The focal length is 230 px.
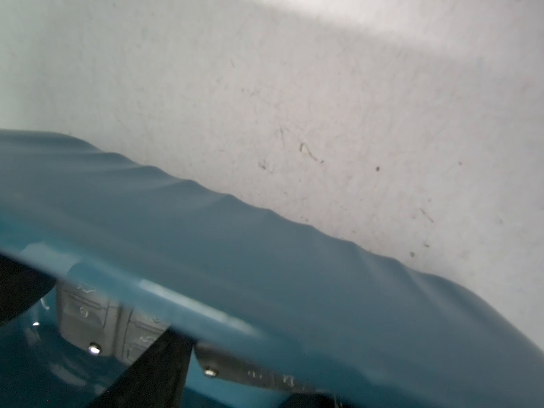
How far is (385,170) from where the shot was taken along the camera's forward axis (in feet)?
0.264

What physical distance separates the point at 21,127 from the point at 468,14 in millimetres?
176

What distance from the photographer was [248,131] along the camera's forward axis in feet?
0.283

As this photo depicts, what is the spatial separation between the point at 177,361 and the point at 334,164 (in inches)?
3.45

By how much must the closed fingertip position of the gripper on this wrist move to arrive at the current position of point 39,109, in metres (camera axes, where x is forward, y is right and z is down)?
(0.006, -0.103, -0.089)

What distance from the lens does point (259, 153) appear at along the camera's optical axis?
3.45 inches

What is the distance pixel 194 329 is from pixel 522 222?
107 millimetres

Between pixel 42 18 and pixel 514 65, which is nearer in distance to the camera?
pixel 514 65

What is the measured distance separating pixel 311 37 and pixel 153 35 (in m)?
0.057

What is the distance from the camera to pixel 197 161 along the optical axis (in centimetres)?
9.4

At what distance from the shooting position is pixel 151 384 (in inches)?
2.68

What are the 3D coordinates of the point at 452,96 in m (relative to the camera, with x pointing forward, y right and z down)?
(0.071, 0.057, -0.032)

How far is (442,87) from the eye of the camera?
7.1 cm

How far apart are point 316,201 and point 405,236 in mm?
36

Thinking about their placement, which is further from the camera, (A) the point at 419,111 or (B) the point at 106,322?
(B) the point at 106,322

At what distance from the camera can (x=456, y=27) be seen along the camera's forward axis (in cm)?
6.6

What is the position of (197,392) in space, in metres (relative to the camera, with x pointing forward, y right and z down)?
(0.125, -0.040, 0.095)

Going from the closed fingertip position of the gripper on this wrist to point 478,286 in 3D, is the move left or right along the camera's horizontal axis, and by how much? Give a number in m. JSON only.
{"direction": "right", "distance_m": 0.076}

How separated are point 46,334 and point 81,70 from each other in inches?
5.35

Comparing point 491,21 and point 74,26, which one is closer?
point 491,21

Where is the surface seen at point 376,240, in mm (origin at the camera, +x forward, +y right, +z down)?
(88, 41, 13)

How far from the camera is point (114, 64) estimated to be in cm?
9.0

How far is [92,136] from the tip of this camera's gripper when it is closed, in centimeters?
11.1

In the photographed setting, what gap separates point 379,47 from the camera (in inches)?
2.80
